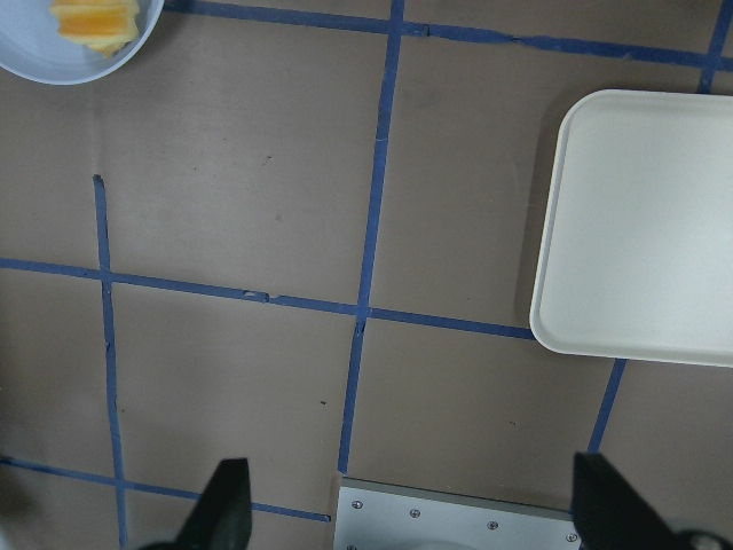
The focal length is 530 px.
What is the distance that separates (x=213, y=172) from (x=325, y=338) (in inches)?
7.13

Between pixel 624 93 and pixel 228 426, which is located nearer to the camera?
pixel 624 93

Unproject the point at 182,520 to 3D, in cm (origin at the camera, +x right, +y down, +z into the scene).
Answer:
(-21.5, 28.1, 59.4)

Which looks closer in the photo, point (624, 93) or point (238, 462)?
point (238, 462)

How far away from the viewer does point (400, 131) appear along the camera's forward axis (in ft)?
1.415

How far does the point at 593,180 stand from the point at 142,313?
1.396 ft

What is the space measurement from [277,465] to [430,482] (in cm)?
16.0

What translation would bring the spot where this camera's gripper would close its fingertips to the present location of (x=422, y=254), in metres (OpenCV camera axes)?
(0.032, -0.074, 0.304)

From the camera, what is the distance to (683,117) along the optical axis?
40.6cm

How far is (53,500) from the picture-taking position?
60.3cm

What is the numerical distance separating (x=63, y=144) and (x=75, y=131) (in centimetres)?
1.8

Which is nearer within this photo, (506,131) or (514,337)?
(506,131)

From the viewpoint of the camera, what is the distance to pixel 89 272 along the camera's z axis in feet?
1.647

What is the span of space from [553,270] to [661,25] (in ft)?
0.660

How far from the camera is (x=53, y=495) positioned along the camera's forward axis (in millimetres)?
601

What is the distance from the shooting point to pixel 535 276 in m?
0.461

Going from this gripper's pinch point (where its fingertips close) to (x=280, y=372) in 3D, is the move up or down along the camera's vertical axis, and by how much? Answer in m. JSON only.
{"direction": "down", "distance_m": 0.039}

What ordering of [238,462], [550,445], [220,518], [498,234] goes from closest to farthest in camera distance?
[220,518] → [238,462] → [498,234] → [550,445]

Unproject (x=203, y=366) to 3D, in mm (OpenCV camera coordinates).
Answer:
(-168, 94, 524)

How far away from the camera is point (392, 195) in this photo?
449mm

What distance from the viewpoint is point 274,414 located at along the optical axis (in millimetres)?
534

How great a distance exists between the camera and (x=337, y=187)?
452 millimetres

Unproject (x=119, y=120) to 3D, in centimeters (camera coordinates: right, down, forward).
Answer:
(-21.7, -12.9, 45.2)

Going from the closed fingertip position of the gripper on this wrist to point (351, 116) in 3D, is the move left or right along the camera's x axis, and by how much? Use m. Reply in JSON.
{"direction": "left", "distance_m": 0.029}

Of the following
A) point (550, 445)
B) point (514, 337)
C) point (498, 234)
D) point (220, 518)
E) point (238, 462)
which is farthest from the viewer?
point (550, 445)

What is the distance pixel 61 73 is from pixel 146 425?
347 mm

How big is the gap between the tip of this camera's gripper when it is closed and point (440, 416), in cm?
37.0
